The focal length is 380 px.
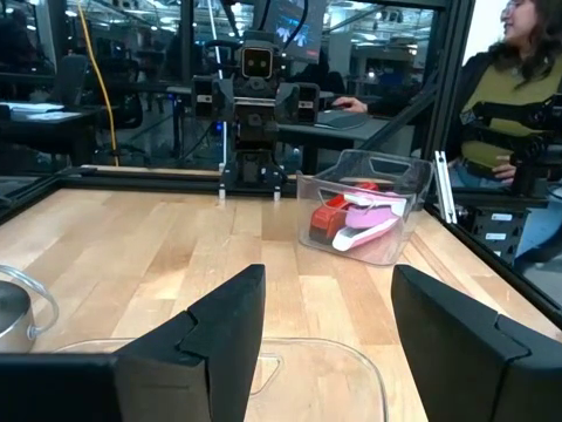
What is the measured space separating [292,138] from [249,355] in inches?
48.14

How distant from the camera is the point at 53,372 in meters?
0.04

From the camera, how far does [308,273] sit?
48.7cm

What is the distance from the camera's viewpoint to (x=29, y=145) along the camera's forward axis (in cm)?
195.6

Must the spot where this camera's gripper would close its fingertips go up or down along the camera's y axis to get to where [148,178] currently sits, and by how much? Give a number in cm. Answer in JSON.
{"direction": "up", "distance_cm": 8.7}

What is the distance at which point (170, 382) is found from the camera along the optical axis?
1.78 inches

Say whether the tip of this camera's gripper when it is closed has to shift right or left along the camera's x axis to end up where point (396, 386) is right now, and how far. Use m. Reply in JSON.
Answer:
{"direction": "right", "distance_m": 0.084}

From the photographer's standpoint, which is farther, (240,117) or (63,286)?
(240,117)

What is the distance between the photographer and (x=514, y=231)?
820 millimetres

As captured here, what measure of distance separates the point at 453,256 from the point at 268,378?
1.228 feet

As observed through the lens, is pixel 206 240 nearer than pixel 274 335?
No

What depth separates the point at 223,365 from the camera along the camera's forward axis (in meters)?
0.07

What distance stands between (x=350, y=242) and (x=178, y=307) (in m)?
0.24

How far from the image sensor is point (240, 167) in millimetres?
754

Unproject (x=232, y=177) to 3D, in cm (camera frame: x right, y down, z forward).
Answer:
(-9.8, -6.8, 77.8)

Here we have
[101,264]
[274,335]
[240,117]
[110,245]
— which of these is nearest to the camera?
[274,335]

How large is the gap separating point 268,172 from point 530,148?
0.56 meters

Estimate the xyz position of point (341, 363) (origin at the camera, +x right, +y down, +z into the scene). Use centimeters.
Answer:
(5.5, 13.8, 33.8)

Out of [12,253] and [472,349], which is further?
[12,253]

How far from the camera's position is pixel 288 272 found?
48.8 centimetres

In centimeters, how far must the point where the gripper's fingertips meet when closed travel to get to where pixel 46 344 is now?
33.6

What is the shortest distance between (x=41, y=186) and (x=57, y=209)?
85 mm

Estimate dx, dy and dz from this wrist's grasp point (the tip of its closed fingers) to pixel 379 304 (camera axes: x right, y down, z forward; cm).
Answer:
(10.1, 8.7, 32.3)

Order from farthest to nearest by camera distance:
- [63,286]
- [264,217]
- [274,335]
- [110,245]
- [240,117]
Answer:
[264,217], [240,117], [110,245], [63,286], [274,335]

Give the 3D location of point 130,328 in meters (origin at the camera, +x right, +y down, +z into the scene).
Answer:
(-0.144, 0.113, 0.366)

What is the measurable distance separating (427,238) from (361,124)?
2.659ft

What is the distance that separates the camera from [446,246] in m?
0.60
